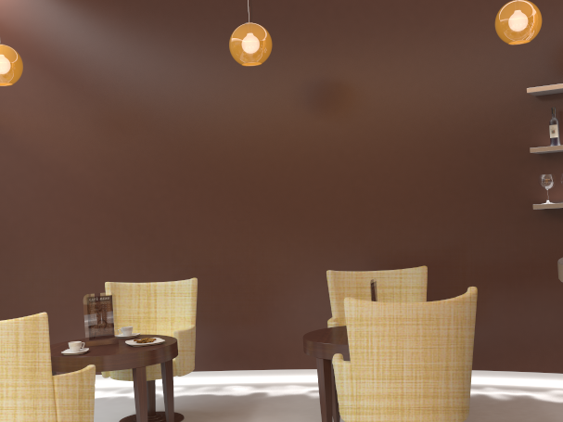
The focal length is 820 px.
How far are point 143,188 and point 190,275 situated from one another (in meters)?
0.89

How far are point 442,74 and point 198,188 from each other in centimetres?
228

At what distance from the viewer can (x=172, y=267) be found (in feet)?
23.9

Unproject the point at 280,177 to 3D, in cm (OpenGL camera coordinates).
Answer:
(-1, 29, -714)

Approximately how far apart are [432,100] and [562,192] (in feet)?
4.10

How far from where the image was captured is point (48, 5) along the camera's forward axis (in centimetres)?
738

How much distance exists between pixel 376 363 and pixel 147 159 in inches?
152

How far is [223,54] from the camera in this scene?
7212 millimetres

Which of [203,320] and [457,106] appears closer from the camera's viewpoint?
[457,106]

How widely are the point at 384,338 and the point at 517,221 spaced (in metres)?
2.92

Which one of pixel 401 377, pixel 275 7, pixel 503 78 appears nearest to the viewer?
pixel 401 377

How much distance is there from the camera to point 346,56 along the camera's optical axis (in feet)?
23.0

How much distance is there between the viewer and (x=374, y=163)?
6942mm

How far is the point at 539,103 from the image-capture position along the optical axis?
6439 millimetres

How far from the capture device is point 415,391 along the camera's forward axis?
4.01 meters

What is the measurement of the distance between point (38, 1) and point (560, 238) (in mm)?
4915

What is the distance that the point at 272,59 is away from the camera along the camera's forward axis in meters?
7.14

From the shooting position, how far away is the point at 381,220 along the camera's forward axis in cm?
693

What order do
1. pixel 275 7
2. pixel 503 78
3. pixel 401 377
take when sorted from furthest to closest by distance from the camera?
pixel 275 7
pixel 503 78
pixel 401 377

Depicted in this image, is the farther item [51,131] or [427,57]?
[51,131]

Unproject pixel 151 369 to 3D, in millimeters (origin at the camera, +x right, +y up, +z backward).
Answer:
(-906, -1106, -5675)

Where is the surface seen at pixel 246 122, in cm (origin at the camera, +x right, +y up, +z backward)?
(-31, 77, -718)
